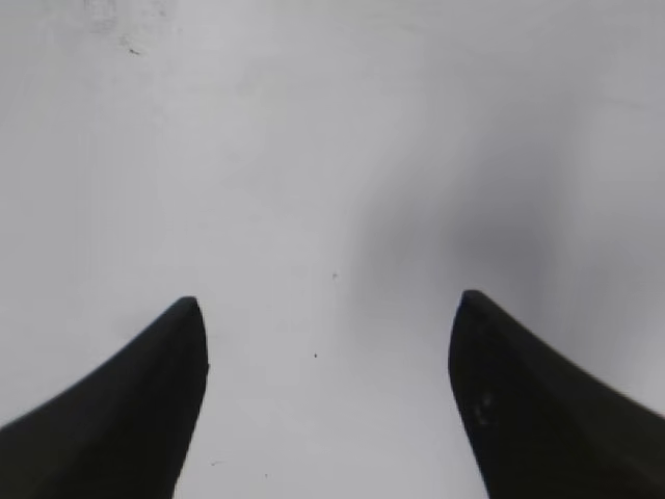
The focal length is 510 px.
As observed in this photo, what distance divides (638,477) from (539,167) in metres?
0.26

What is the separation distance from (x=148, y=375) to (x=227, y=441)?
27.3 cm

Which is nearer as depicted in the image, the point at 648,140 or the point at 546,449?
the point at 546,449

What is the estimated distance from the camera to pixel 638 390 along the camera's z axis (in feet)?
1.06

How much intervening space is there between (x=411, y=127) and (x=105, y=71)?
16.8cm

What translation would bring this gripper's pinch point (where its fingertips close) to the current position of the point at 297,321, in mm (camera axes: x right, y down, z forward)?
(-22, 30, 191)

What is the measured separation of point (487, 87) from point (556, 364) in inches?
8.68

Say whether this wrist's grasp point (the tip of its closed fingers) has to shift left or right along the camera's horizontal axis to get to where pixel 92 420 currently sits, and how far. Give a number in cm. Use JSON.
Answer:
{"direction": "left", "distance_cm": 3.3}

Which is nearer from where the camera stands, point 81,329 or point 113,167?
point 113,167

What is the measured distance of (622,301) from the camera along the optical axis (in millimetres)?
309

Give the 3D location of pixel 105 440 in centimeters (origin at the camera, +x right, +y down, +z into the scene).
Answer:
(-3.1, 2.8, 6.9)

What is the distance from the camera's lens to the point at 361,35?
0.27 meters

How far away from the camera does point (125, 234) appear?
0.981 ft

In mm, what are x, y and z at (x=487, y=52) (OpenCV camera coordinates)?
(82, -95, 274)

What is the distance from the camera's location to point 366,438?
13.02 inches

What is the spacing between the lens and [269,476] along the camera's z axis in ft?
1.11

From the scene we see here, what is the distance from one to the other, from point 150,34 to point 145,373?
23.4 centimetres

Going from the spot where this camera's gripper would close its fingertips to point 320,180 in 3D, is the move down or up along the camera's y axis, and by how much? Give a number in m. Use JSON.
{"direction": "up", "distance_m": 0.054}

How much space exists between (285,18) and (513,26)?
0.12m

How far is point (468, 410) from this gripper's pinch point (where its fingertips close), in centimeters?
3.4

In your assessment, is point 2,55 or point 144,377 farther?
point 2,55

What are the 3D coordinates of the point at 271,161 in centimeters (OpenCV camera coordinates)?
(-3.6, -3.9, 28.8)

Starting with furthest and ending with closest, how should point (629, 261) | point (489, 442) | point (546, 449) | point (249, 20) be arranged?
1. point (629, 261)
2. point (249, 20)
3. point (489, 442)
4. point (546, 449)

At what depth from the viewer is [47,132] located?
28.4 cm

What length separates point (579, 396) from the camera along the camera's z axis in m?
0.08

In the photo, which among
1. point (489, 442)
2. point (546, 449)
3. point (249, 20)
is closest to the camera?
point (546, 449)

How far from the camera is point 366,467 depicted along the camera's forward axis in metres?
0.34
